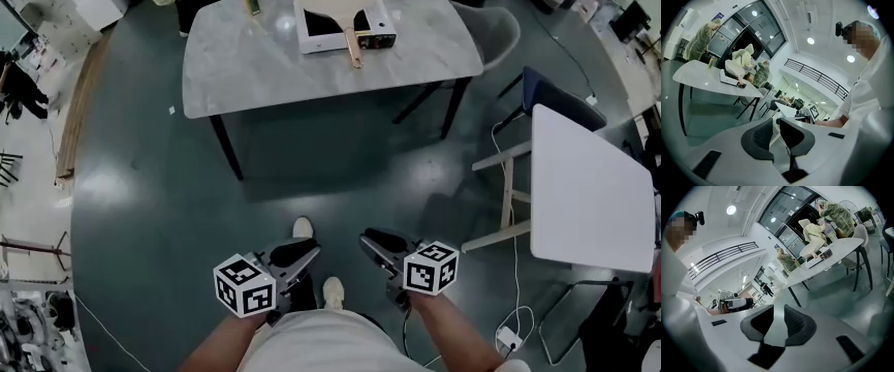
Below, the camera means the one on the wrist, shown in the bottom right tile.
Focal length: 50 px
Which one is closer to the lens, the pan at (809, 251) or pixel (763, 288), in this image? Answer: pan at (809, 251)
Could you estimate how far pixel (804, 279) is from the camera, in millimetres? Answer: 549
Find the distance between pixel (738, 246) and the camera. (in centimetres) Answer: 242.9
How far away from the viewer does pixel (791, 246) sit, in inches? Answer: 109.8
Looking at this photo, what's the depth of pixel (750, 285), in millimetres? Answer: 5836
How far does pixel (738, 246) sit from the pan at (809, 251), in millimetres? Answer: 3527
